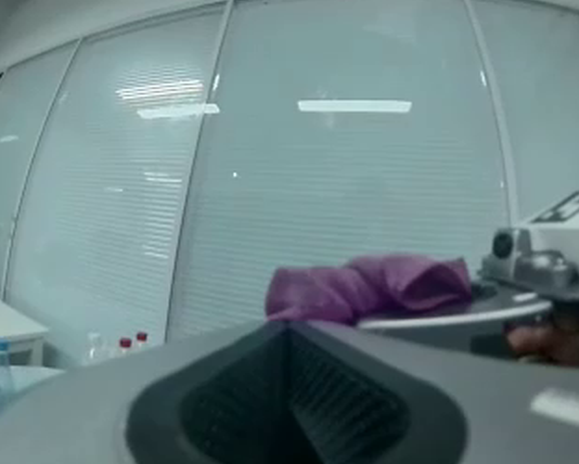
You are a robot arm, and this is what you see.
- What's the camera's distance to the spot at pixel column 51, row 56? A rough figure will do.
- 134 centimetres
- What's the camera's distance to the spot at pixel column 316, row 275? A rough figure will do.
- 16 centimetres
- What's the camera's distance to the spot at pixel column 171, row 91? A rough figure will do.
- 107 centimetres
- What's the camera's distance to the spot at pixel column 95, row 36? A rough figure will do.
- 125 centimetres
